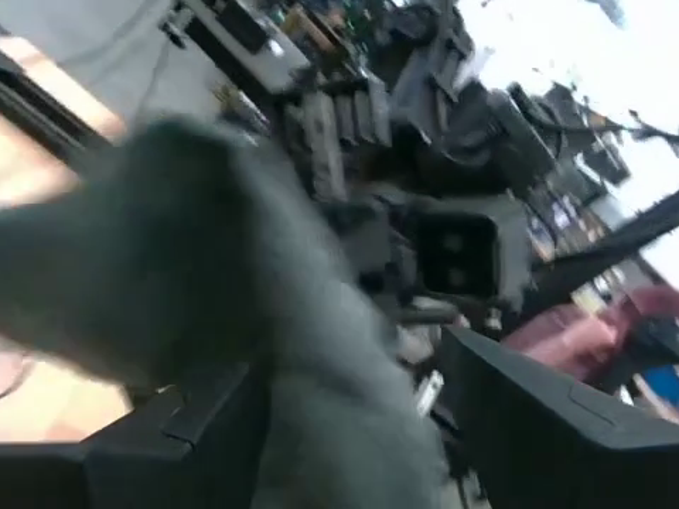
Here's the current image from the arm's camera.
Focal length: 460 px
If you measured straight from pixel (464, 146) to pixel (48, 242) with a ruler, what would you get? Don't use digits.
Answer:
Two hundred thirty-seven millimetres
If you measured straight from pixel (77, 229) to pixel (440, 270) with a ruler, what would you get? Don't use digits.
Answer:
One hundred seventy-seven millimetres
If you measured straight from pixel (563, 463) to pixel (473, 135) with a ruler, what would you get? Don't use digits.
Answer:
Two hundred forty-two millimetres
I want to know how far pixel (48, 242) is from the camera. Don't use digits.
Answer:
One hundred two millimetres
What distance is pixel (473, 135) from the camera at? Don't use digits.
Answer:
Two hundred seventy-nine millimetres
Depth check: which is nearer the camera, pixel (77, 229) or pixel (497, 450)?
Answer:
Pixel (497, 450)
When you look at this photo, can you tell me which of the two, pixel (440, 270) or pixel (563, 463), is positioned farther away from the camera that took it?
Answer:
Pixel (440, 270)
How far back from the lens is pixel (464, 146)? Don't use digits.
Answer:
Two hundred eighty-one millimetres
